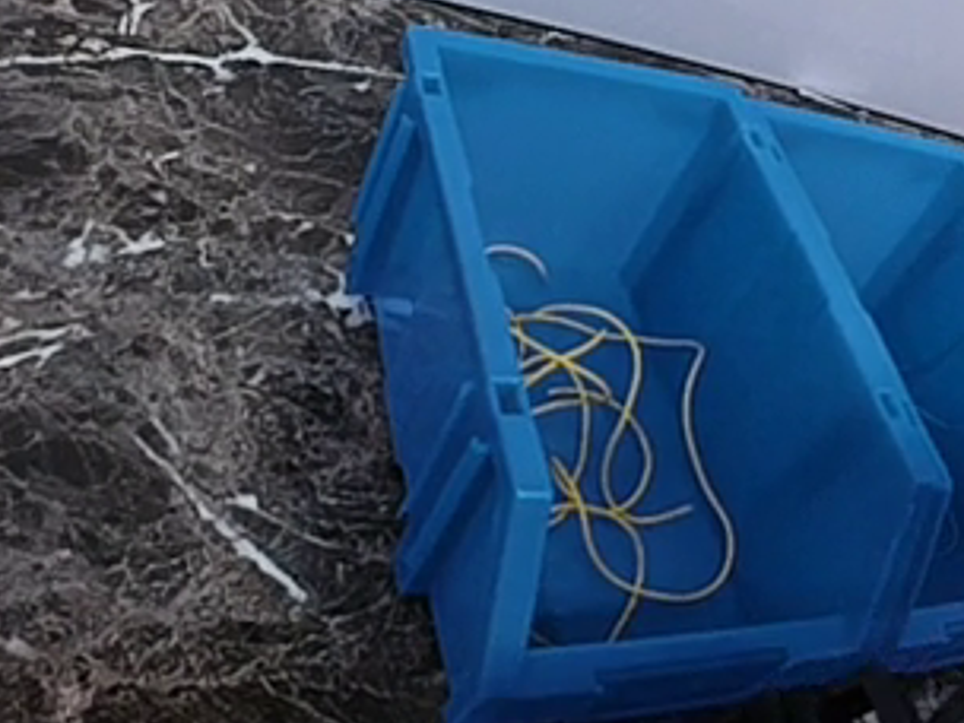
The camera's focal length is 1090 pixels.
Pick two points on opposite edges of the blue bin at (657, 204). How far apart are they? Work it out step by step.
Actual span ≈ 17.8 cm
Edges: (389, 395), (869, 323)
Span in the image = √((869 − 389)² + (395 − 323)²) = 485 px
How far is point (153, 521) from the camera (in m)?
0.337
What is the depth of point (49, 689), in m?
0.281
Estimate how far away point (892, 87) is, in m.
0.830
